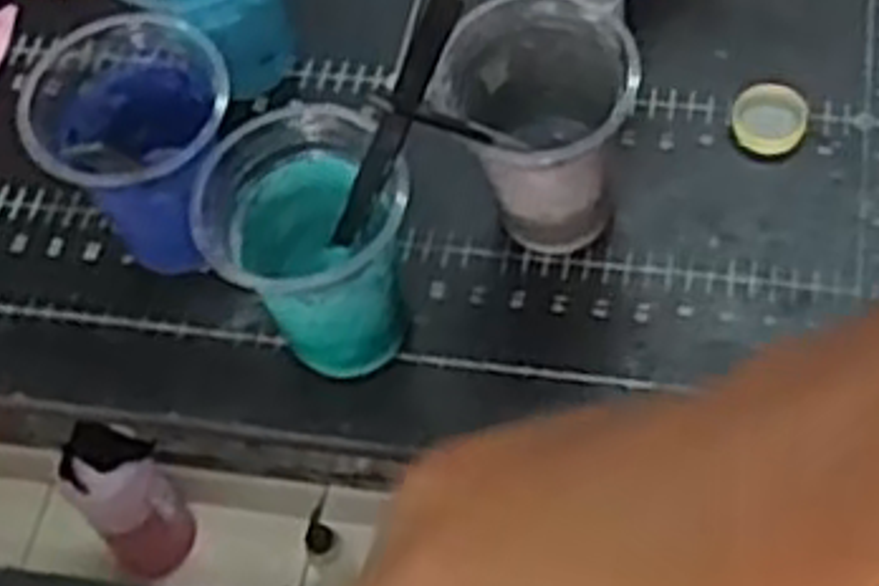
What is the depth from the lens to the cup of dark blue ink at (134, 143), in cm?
66.6
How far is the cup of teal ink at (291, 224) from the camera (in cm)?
63.8
